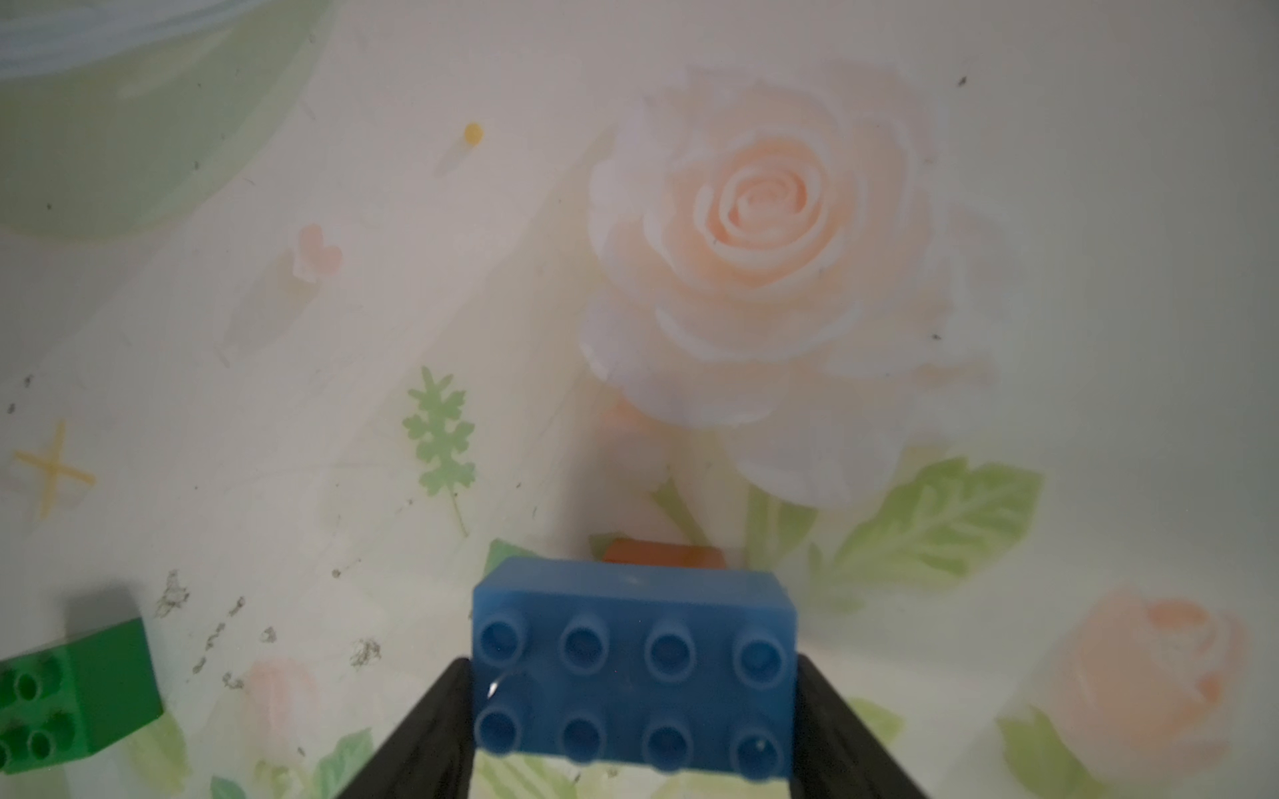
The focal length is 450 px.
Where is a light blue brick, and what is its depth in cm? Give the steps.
Pixel: (633, 664)
Edges: (472, 658), (795, 678)
Span in the image = √((795 - 472)² + (678 - 658)²) = 324 px
Actual span ≈ 6.0 cm
Distance = focal length × actual span / span in the image = 450 × 6.0 / 324 = 8.3 cm
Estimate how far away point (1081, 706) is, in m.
0.118
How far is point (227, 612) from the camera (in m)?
0.146
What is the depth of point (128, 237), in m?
0.148
